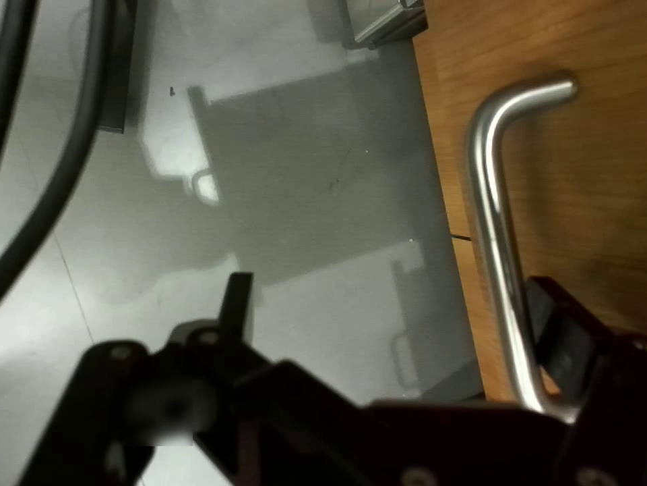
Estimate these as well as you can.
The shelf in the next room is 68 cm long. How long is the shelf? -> 68 cm
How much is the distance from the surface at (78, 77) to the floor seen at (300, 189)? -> Estimated: 433 mm.
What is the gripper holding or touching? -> The gripper seems to have a finger at the lower end of the silver handle.
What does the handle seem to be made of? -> It seems to be made of shiny metal.
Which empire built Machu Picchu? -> The Inca Empire built Machu Picchu.
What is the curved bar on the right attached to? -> The curved bar is attached to the brown panel with a wood grain.
